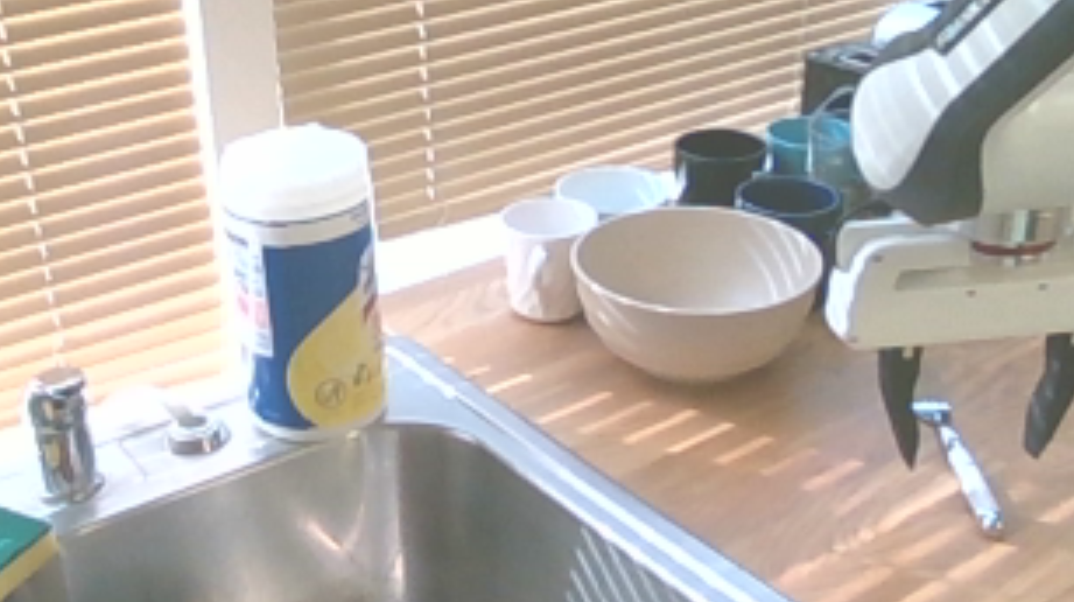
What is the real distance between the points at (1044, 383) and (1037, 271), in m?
0.09
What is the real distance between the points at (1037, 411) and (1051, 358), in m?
0.04
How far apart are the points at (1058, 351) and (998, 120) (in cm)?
29.4
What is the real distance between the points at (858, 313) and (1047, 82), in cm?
26.2
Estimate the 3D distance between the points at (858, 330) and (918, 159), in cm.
20.1
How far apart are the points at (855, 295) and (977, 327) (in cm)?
8.2
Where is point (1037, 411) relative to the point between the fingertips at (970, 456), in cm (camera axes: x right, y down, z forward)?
3.8, -3.2, -1.3
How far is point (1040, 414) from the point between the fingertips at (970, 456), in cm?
5.1
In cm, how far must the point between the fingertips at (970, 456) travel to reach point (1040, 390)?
6.2
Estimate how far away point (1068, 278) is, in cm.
83.3
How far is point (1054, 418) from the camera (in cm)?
88.2
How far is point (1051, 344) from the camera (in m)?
0.87
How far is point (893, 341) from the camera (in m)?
0.85
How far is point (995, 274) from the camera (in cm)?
83.4
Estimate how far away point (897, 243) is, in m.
0.82
